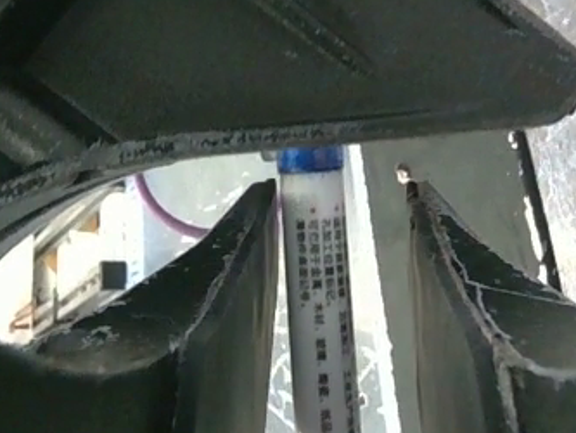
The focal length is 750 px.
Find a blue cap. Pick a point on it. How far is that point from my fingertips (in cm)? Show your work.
Where the fingertips would meet: at (342, 196), depth ≈ 15.0 cm
Blue cap: at (326, 165), depth ≈ 13.2 cm
Forward = object depth − fingertip depth = 13.2 − 15.0 = -1.8 cm
Right of the fingertips ≈ -0.3 cm
Down from the fingertips ≈ -0.7 cm
Distance = √(forward² + right² + down²) = √((-1.8)² + (-0.3)² + (-0.7)²) = 2.0 cm
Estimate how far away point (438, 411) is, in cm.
8.8
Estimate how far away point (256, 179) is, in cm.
56.0
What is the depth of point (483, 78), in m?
0.120
